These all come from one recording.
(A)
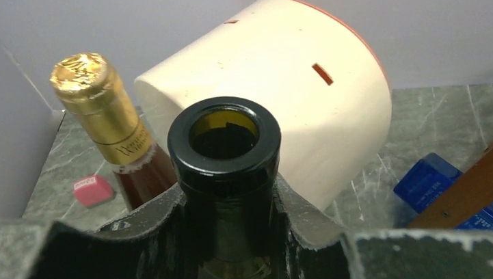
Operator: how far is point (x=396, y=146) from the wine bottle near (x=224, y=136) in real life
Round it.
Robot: 47 centimetres.
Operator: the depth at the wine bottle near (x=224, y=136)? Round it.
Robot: 9 centimetres.
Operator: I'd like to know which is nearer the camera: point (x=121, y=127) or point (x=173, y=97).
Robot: Point (x=121, y=127).
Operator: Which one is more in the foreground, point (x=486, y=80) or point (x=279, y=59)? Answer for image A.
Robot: Point (x=279, y=59).
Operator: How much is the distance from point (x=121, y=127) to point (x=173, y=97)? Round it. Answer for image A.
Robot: 8 centimetres.
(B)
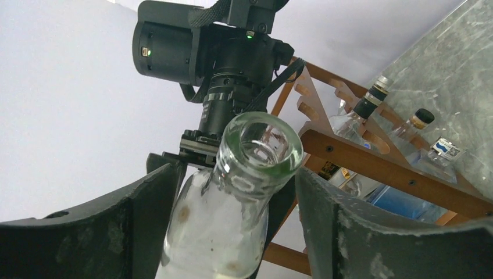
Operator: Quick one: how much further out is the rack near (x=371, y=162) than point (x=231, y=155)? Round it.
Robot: 20 centimetres.
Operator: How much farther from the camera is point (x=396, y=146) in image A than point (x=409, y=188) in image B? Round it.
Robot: 19 centimetres.
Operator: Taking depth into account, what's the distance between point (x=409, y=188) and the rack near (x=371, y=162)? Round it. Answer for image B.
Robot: 6 centimetres.
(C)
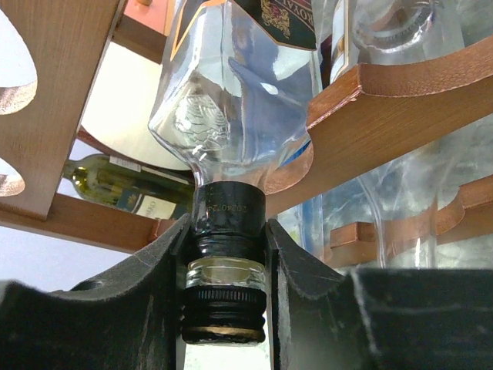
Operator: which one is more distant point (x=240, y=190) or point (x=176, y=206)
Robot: Point (x=176, y=206).
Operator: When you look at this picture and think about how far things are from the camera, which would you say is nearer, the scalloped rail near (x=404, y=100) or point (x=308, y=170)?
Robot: The scalloped rail near (x=404, y=100).
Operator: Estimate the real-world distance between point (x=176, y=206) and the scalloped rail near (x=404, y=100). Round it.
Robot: 43 centimetres.
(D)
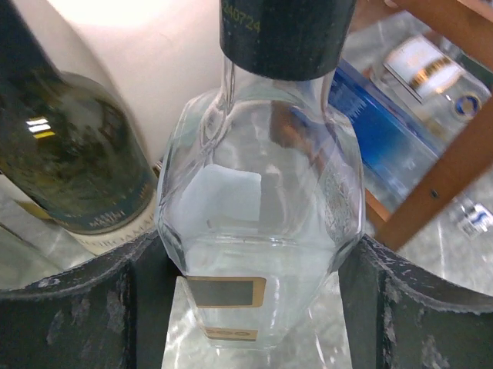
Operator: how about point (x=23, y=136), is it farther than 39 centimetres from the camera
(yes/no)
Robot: No.
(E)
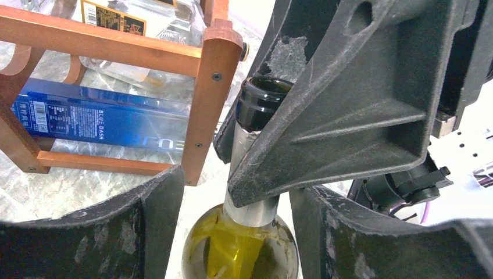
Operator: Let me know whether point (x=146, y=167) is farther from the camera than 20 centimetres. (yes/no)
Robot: Yes.
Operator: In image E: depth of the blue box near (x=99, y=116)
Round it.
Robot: 32 centimetres.
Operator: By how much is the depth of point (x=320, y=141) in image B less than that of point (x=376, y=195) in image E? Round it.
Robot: 17 centimetres.
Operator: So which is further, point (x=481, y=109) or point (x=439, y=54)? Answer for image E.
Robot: Point (x=481, y=109).
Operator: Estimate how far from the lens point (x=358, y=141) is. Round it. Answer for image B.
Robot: 42 centimetres.
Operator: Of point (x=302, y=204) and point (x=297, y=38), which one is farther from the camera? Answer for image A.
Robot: Point (x=297, y=38).
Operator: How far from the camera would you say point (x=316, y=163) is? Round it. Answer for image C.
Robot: 15 centimetres.
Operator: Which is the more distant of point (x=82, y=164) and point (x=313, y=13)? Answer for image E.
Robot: Point (x=82, y=164).
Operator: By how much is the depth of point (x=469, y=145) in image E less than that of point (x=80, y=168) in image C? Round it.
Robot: 14 centimetres.
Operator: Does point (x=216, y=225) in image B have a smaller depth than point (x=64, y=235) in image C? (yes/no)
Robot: Yes.
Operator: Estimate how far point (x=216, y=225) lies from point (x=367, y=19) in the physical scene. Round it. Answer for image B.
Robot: 72 centimetres.
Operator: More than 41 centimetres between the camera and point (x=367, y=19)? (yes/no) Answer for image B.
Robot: Yes.
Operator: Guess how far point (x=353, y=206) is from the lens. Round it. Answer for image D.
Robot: 10 centimetres.
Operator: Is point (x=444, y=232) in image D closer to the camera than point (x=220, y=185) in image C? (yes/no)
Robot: No.
